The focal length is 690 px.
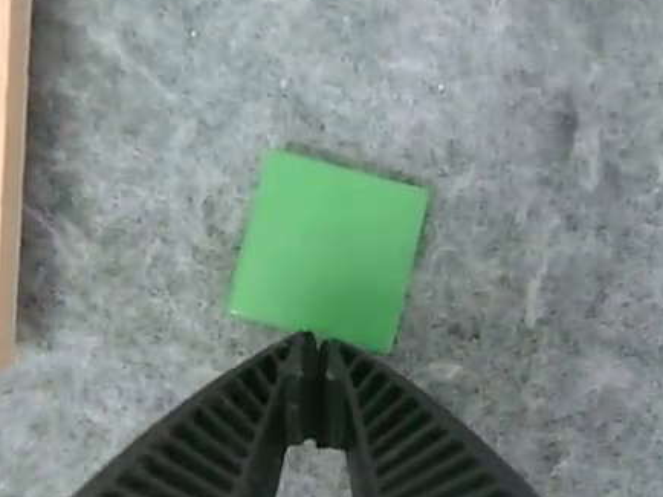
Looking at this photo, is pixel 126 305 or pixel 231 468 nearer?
pixel 231 468

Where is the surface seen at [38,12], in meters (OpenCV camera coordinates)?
(-0.060, -0.048, 0.143)

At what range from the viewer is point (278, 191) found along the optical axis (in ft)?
0.48

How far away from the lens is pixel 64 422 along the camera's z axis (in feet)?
0.46

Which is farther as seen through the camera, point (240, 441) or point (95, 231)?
point (95, 231)

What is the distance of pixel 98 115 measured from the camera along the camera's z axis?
14.4 cm

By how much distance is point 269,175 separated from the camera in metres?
0.14

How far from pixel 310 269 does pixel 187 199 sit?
30mm

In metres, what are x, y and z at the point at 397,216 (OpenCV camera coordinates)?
(0.014, -0.007, 0.148)

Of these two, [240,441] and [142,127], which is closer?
[240,441]

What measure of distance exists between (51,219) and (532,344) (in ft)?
0.35

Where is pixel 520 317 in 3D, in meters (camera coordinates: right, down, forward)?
(0.042, 0.015, 0.154)

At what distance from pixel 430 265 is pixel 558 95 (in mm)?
49

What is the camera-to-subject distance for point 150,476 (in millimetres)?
95

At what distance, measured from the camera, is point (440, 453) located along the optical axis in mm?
100

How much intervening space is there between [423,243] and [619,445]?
0.06m

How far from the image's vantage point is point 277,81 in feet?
0.49

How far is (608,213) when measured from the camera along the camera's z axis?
0.16 metres

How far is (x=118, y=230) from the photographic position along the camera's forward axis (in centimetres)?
14.4

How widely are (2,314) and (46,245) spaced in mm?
16

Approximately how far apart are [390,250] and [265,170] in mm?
31
